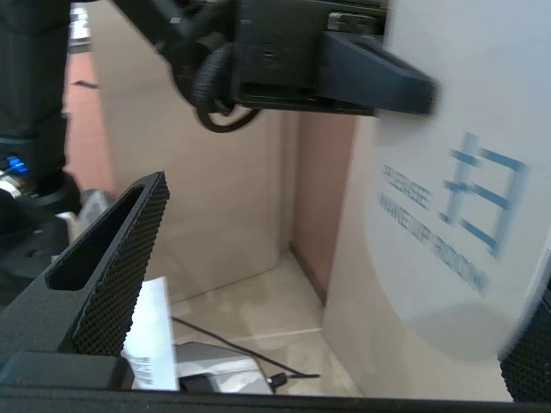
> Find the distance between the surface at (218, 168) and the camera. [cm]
about 88 cm
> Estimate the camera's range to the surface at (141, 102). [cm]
about 71 cm
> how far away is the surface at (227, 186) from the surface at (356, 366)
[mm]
about 531 mm
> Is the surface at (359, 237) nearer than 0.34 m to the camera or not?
nope
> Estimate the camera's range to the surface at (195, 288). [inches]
about 43 in
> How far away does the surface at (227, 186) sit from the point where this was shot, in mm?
about 927 mm
